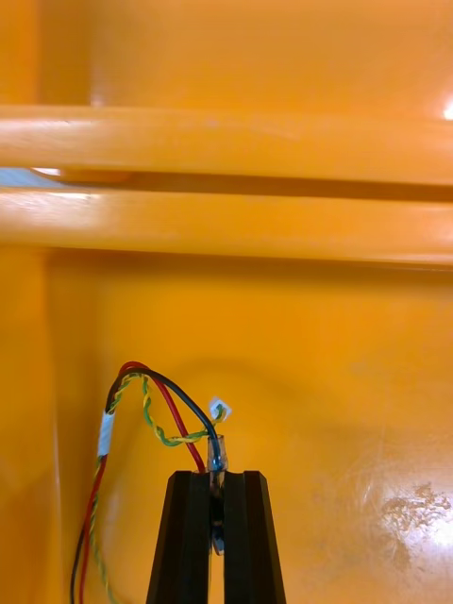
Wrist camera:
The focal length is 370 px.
Looking through the camera, point (414, 156) is about 8.9 cm away.
In this image, the depth of point (306, 22) is roughly 14.2 cm.
Measured in 3D, the distance from point (306, 22) to point (298, 331) is 12.3 cm.
